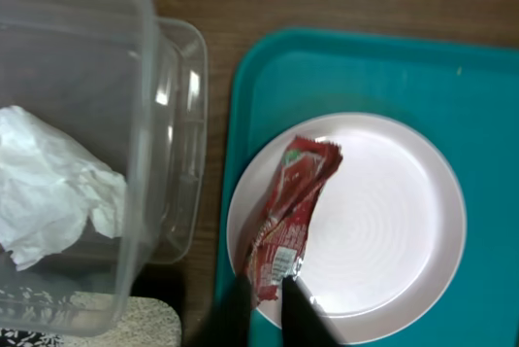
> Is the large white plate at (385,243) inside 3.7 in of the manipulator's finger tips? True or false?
false
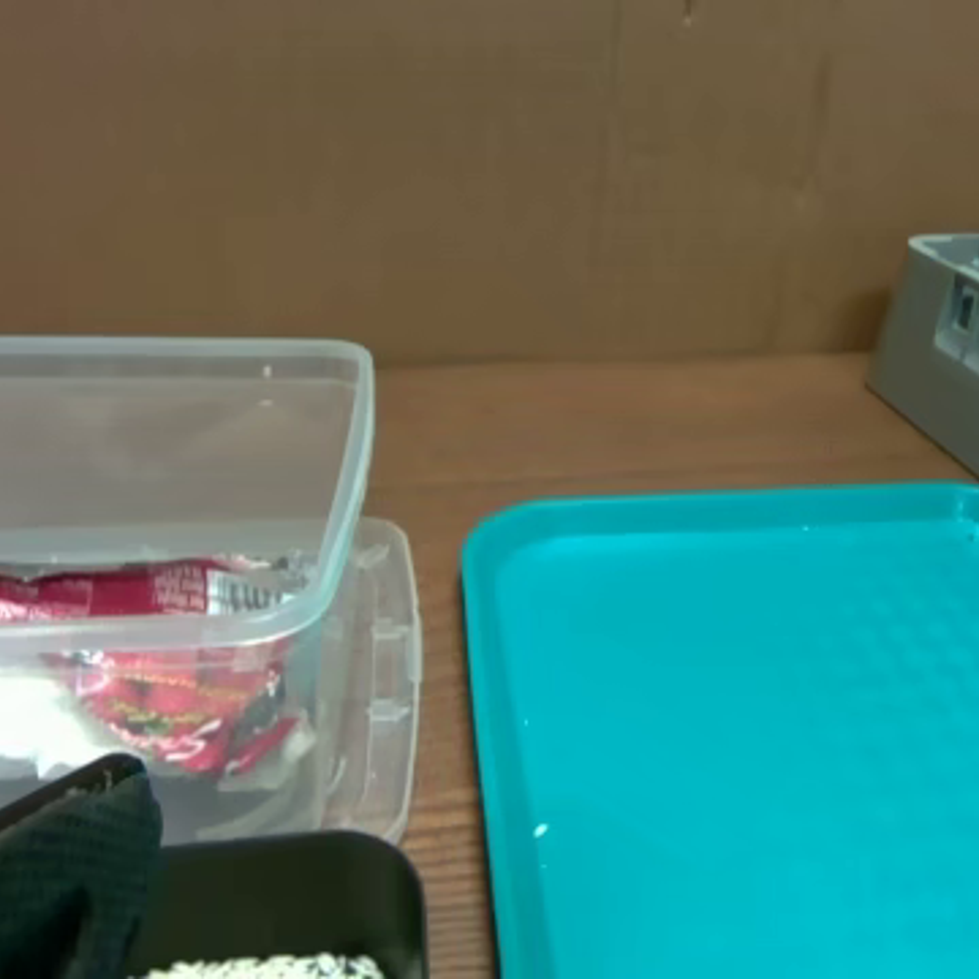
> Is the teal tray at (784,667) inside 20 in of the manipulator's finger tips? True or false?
true
